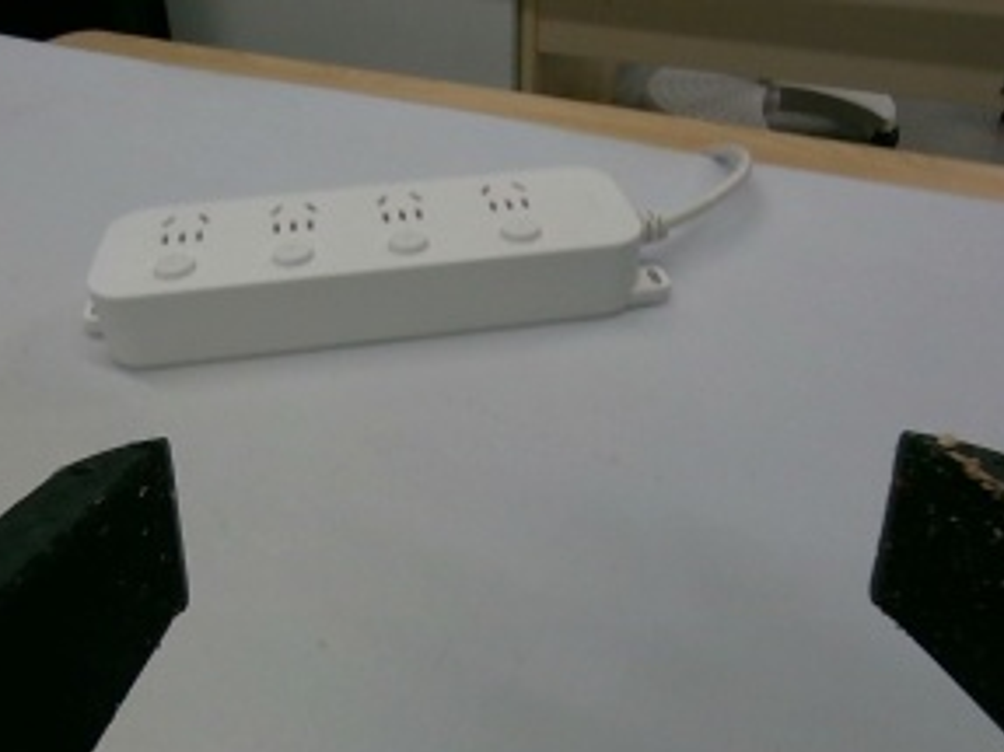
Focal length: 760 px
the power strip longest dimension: 0.198 meters
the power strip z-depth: 0.273 meters
